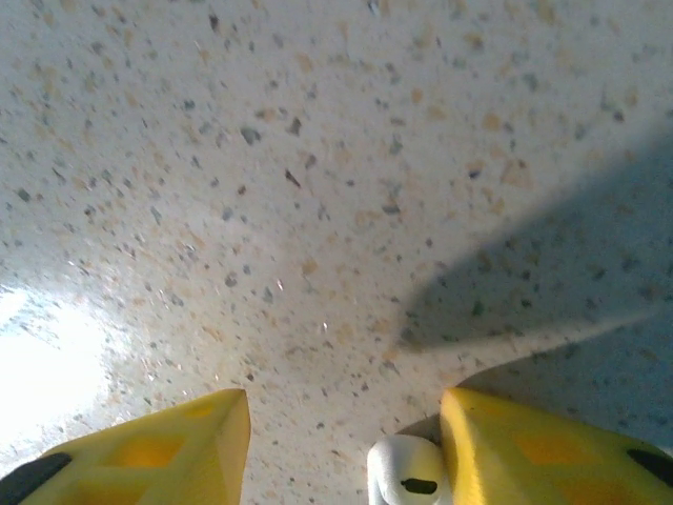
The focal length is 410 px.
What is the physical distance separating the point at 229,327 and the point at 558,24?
9.0 cm

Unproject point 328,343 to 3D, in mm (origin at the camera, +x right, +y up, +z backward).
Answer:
(-2, -20, -96)

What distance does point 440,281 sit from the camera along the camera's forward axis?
3.22 inches

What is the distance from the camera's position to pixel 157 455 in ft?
0.235

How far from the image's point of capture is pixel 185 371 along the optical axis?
0.114 metres

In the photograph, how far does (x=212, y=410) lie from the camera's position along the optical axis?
3.10 inches

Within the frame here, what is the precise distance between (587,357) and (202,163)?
3.43 inches

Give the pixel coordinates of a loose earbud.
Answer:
[405, 476]

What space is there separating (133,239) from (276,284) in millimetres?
39

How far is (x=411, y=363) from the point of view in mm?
91

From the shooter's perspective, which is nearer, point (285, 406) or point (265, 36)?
point (265, 36)

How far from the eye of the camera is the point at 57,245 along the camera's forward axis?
111mm

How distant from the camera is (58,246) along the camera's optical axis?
111mm

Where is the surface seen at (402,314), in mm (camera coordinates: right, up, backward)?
(14, -12, -87)

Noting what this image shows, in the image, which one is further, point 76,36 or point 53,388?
point 53,388

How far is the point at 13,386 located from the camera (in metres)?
0.144

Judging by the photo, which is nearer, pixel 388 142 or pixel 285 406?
pixel 388 142

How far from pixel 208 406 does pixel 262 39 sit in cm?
7.1
